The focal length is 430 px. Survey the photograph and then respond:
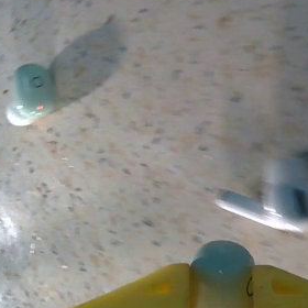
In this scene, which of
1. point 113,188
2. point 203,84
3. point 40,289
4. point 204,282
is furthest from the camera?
point 40,289

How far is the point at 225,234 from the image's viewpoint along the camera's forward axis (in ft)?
0.484

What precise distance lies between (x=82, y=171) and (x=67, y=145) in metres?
0.013

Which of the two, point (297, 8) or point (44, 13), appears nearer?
point (297, 8)

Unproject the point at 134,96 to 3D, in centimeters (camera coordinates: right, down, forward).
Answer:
(-0.7, -2.1, 16.1)

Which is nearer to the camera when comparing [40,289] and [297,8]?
[297,8]

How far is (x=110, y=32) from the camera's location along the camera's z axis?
163mm

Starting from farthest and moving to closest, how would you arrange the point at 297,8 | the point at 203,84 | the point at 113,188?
the point at 113,188
the point at 203,84
the point at 297,8

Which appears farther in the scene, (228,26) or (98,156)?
(98,156)

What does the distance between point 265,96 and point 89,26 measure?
0.076 metres

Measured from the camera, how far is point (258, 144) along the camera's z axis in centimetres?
13.6

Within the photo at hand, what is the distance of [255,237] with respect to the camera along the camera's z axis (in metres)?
0.141

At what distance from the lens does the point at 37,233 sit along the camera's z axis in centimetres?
20.0

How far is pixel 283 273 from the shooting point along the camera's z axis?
83mm

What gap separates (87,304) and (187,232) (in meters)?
0.083

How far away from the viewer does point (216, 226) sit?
0.149m

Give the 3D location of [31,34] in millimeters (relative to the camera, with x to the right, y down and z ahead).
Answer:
(-51, -50, 186)

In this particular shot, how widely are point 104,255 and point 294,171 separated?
0.090 meters

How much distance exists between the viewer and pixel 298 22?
0.123 meters

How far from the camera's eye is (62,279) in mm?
196

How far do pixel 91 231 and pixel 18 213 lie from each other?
4.3 cm

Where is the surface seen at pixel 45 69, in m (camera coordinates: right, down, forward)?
(-0.042, -0.034, 0.177)
